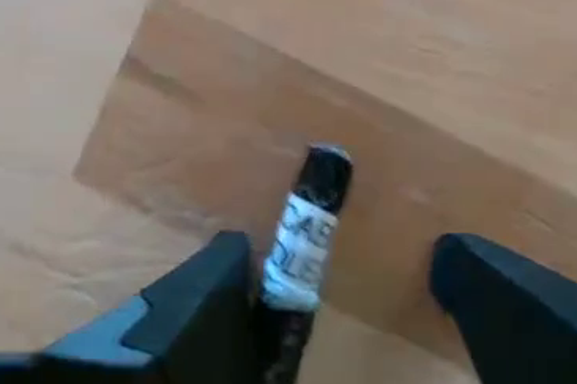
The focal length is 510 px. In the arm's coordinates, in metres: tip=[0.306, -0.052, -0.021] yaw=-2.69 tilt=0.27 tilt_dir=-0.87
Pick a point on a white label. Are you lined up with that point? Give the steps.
White label: at (295, 263)
Where the gripper would land: (358, 251)
Offset right in the picture ~ -0.013 m
Offset up in the picture ~ -0.001 m
Picture right, in the arm's axes = (cos(yaw), sin(yaw)) = (cos(-2.69), sin(-2.69)) = (-0.900, -0.436)
Picture up, in the arm's axes = (-sin(yaw), cos(yaw)) = (0.436, -0.900)
Move = offset right * picture right + offset up * picture up = -0.013 * (-0.900, -0.436) + (-0.001) * (0.436, -0.900) = (0.011, 0.007) m
Goal = tip + move = (0.306, -0.052) + (0.011, 0.007) = (0.317, -0.045) m
Distance to move = sqrt(0.011**2 + 0.007**2) = 0.013 m
Lined up (within 0.02 m)? 0.013 < 0.02, so yes
